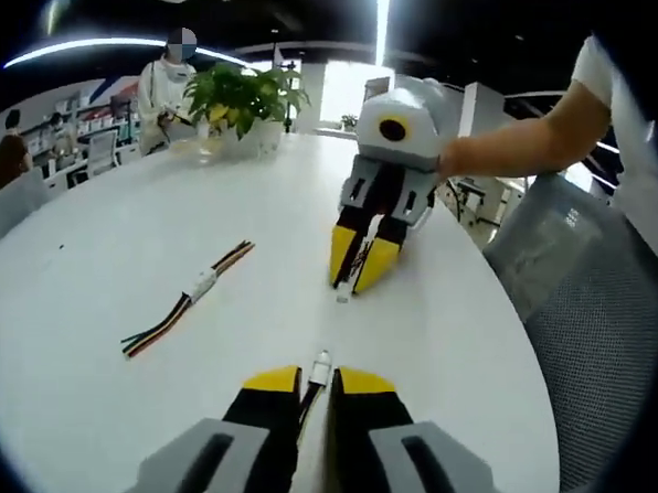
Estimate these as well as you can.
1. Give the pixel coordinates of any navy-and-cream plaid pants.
I can't tell, because I don't see any navy-and-cream plaid pants.
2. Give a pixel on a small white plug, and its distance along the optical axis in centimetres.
x=321, y=368, 12 cm
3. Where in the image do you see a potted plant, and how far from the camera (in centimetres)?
x=241, y=102, 51 cm
